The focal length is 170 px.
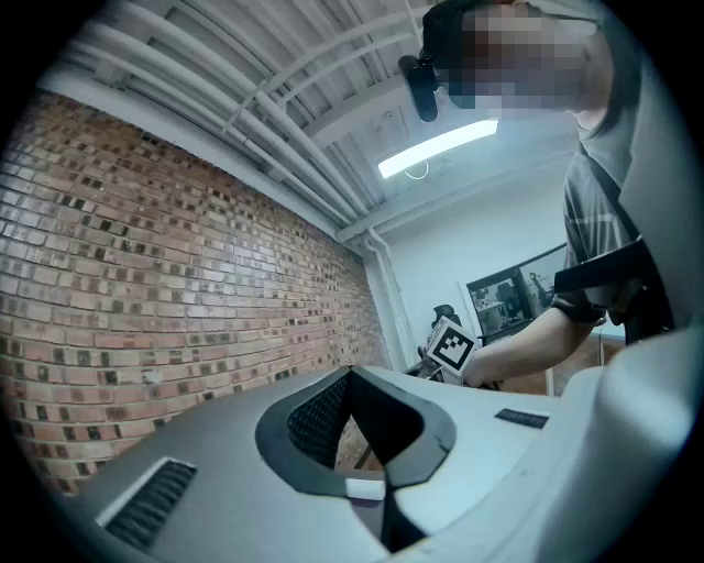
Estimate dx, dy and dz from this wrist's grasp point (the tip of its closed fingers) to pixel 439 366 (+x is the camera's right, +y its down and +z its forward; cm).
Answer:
(12.8, 8.4, 11.2)

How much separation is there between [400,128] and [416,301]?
2.183 m

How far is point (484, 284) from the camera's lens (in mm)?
1996

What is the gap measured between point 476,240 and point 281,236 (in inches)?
101.62

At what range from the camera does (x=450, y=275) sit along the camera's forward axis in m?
2.177

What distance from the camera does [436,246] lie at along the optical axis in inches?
91.00

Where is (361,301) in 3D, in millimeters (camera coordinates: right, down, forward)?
(134, 315, 2198)

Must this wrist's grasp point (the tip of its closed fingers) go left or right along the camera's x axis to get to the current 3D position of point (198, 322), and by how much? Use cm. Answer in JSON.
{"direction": "left", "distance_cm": 66.8}

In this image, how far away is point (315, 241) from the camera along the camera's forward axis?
166.8 cm

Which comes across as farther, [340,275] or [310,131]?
[340,275]

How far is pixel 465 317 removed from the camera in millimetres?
2012

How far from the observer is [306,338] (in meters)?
1.119

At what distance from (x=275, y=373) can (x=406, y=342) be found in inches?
72.17

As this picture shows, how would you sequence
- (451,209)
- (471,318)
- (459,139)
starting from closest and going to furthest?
(459,139)
(471,318)
(451,209)

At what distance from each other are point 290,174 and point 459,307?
8.304 ft

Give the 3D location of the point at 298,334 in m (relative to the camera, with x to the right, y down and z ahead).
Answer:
(-0.357, 0.384, 1.067)

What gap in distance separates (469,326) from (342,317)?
177.1 cm

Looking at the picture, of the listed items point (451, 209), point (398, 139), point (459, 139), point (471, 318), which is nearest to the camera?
point (459, 139)

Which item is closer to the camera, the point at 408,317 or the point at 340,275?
the point at 340,275

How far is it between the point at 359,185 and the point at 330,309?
1.629 m

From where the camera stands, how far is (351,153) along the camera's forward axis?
5.167 feet

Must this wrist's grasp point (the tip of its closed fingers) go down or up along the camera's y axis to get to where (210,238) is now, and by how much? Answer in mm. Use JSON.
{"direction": "up", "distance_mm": 268}

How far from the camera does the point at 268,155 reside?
1.007 m

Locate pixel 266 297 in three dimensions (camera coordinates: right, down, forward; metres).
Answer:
(-0.515, 0.117, 0.945)

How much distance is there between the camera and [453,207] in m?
2.285

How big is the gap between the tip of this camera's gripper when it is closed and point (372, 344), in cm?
211.5

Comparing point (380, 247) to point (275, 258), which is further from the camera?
point (380, 247)
